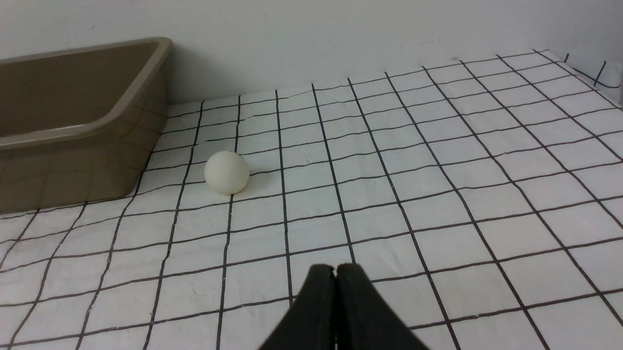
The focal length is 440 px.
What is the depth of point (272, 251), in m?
0.349
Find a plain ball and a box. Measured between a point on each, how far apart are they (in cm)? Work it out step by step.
Plain ball: pixel (227, 172), depth ≈ 39.6 cm
Box: pixel (73, 160), depth ≈ 38.9 cm
Offset across the image ≈ 13.3 cm
Depth offset = 39.6 - 38.9 = 0.7 cm
Straight-line distance = √(offset across the image² + depth offset²) = √(13.3² + 0.7²) = 13.3 cm
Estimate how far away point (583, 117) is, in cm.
44.0
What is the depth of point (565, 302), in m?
0.280
